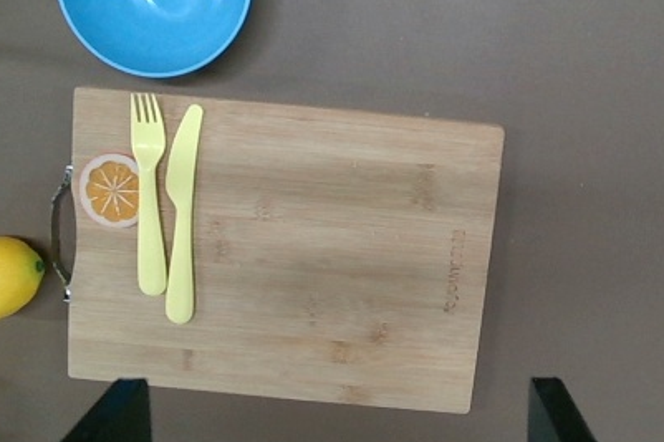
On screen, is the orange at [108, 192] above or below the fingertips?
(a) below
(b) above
b
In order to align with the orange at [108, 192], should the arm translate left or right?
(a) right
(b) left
b
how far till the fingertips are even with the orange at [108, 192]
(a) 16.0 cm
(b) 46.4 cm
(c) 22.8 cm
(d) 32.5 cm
d
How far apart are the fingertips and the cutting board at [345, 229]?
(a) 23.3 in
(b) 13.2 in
b
